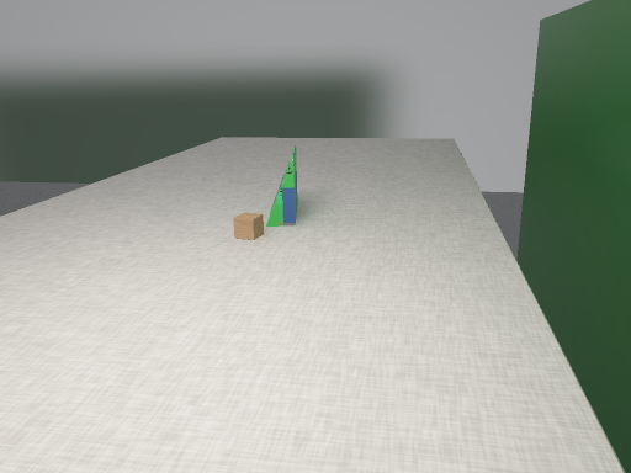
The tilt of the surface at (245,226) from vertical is 1 deg.
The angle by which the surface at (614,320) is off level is 90 deg.
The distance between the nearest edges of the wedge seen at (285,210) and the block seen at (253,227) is 3.4 cm.
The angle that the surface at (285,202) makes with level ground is 90 deg.
